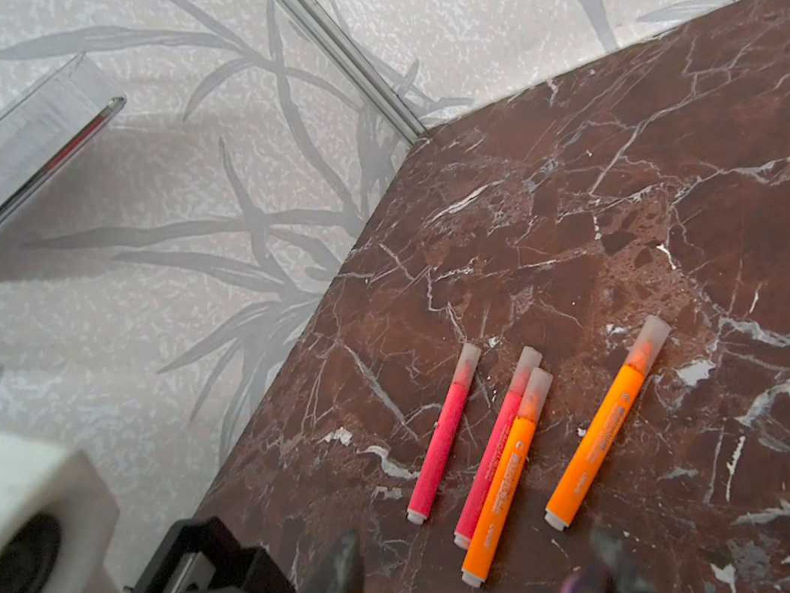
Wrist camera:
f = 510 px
Switching this landscape shot to portrait by rotating it 90 degrees to the left, is the pink pen at [438, 451] below or above the cap at [653, 335]?
Answer:
Below.
Sweeping your eyes across this photo in one direction, from which side, left or right, should you start so that the orange plastic marker pen at [563, 504] is seen before the pink pen at [438, 451]?
Answer:
Right.
The cap at [653, 335] would fall on which page of a book spread, left or right, if the image is printed mirrored?
Answer:
Left.
